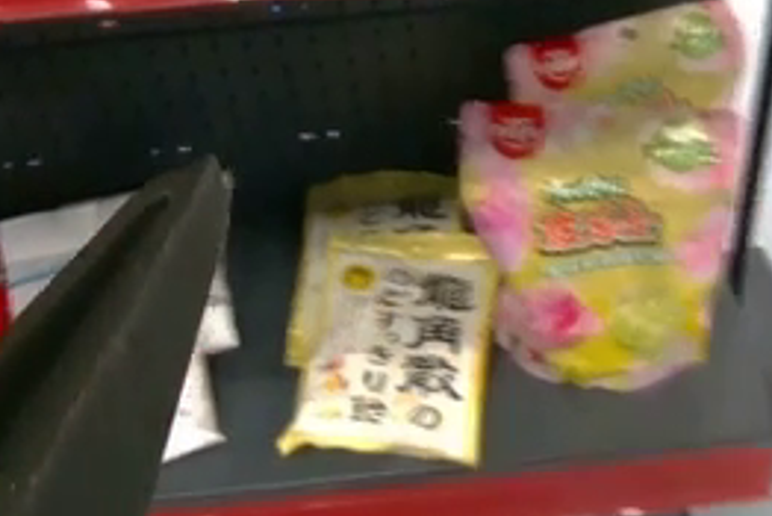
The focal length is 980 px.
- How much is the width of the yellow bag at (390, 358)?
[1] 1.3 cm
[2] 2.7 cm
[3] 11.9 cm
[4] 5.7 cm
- [3]
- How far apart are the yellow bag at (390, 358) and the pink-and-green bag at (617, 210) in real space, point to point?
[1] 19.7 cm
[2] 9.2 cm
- [1]
